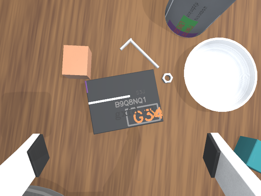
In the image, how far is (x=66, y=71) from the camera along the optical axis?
0.763ft

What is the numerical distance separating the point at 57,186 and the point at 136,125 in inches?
5.28

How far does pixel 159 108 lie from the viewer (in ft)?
0.76

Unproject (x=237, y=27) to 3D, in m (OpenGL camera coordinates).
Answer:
(0.157, 0.104, -0.277)

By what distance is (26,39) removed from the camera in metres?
0.26

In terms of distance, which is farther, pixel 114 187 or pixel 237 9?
pixel 237 9

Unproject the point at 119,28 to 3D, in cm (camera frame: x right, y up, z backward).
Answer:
(-1.6, 9.9, -26.8)

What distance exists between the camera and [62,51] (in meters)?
0.26

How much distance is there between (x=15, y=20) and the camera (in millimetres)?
262

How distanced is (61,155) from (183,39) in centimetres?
23.4

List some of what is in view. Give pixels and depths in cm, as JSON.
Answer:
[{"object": "box", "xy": [123, 101], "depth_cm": 22.9}, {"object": "bowl", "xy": [220, 74], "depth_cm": 26.6}, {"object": "block", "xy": [77, 62], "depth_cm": 23.4}, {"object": "hex key", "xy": [140, 50], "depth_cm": 26.4}, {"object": "cube", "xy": [249, 152], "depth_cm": 23.2}, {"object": "nut", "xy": [170, 77], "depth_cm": 26.2}]

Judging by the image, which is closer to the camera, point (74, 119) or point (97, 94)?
point (97, 94)

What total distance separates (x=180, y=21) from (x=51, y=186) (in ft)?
0.88

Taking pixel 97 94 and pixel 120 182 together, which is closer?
pixel 97 94

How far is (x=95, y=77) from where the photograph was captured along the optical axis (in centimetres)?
26.2

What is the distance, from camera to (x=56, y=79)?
25.9 centimetres

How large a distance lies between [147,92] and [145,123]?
38 mm

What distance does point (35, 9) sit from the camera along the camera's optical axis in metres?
0.26
